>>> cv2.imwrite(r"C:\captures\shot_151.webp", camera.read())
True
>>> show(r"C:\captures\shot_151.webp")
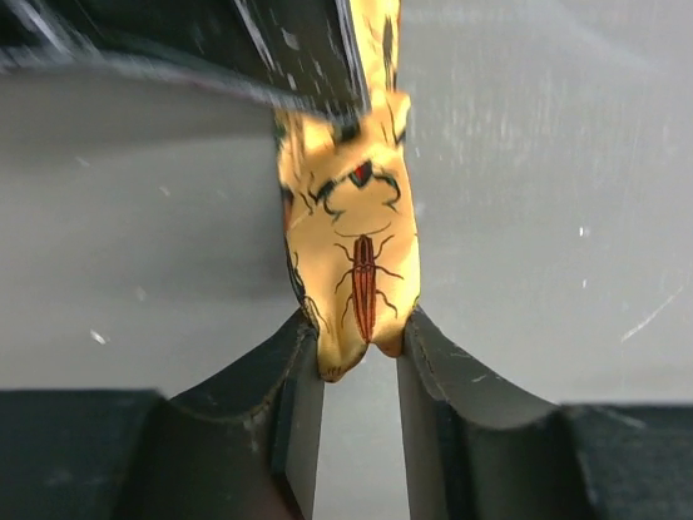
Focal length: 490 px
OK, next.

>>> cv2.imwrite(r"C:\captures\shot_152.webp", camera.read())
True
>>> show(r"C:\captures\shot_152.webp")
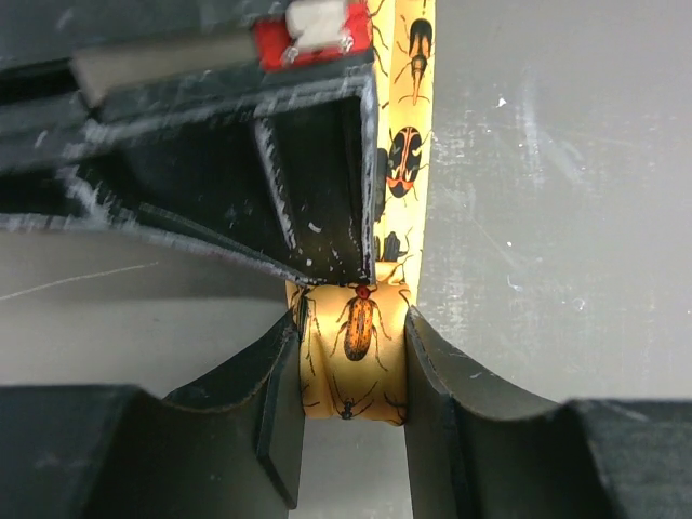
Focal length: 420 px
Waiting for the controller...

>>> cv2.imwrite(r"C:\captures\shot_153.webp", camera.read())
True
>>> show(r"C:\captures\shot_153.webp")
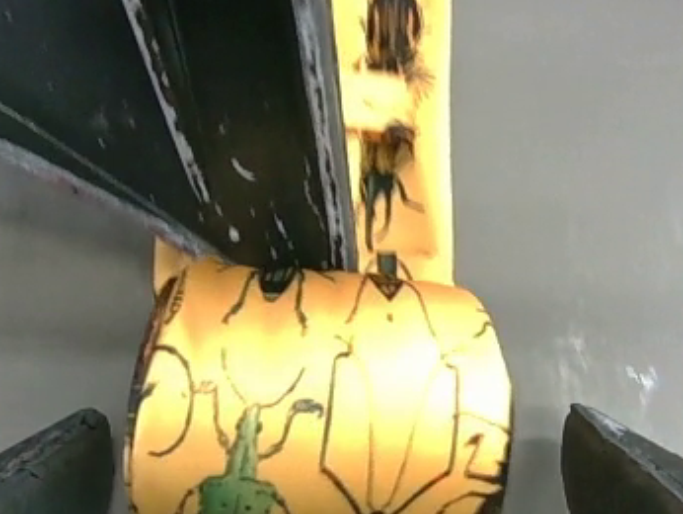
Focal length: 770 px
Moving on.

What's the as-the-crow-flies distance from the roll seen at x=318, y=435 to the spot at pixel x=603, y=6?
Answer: ~5.3 inches
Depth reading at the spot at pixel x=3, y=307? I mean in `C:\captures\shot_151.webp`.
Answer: ~6.9 inches
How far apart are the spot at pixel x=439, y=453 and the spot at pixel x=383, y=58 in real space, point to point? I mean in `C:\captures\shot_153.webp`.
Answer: ~3.4 inches
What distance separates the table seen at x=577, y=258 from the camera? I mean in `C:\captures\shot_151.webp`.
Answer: ~7.4 inches
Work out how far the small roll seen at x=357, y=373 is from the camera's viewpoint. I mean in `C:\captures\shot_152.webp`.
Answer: ~4.9 inches
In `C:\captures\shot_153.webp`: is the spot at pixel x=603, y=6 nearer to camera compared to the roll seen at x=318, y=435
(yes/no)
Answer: no
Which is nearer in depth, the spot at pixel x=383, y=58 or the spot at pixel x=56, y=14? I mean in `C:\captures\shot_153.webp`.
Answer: the spot at pixel x=56, y=14
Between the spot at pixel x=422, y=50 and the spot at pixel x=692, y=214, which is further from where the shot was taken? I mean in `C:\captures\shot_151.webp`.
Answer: the spot at pixel x=692, y=214
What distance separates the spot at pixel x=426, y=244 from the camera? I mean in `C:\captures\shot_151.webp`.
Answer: ~7.2 inches
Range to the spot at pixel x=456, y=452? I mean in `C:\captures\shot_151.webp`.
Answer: ~2.0 inches
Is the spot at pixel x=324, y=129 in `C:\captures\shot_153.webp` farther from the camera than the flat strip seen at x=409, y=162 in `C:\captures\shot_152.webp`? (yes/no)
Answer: no
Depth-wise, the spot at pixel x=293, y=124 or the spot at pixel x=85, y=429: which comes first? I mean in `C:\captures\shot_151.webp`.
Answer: the spot at pixel x=85, y=429
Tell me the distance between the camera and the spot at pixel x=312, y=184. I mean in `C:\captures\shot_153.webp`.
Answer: ~5.0 inches
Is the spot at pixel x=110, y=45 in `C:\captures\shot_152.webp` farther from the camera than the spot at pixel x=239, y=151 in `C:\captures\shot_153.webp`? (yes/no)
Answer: no
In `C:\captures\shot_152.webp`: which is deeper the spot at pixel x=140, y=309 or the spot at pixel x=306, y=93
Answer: the spot at pixel x=140, y=309
